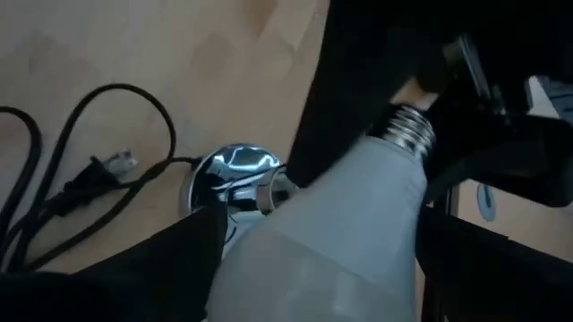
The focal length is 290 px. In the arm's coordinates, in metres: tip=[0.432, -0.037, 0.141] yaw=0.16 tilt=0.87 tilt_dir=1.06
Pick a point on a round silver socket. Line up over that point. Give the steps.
Round silver socket: at (231, 174)
Going straight down, the gripper lands at: (189, 228)
Offset right in the image ≈ 0.031 m
Offset up in the image ≈ 0.046 m
Image right, in the arm's axes = (cos(yaw), sin(yaw)) = (cos(0.16), sin(0.16)) = (0.987, 0.159)
Image up, in the arm's axes = (-sin(yaw), cos(yaw)) = (-0.159, 0.987)
Move = offset right * image right + offset up * image up = 0.031 * (0.987, 0.159) + 0.046 * (-0.159, 0.987) = (0.023, 0.050) m
Goal = tip + move = (0.432, -0.037) + (0.023, 0.050) = (0.455, 0.013) m
Distance to move = sqrt(0.023^2 + 0.050^2) = 0.055 m
Lined up already (within 0.02 m)? 0.055 >= 0.02, so no
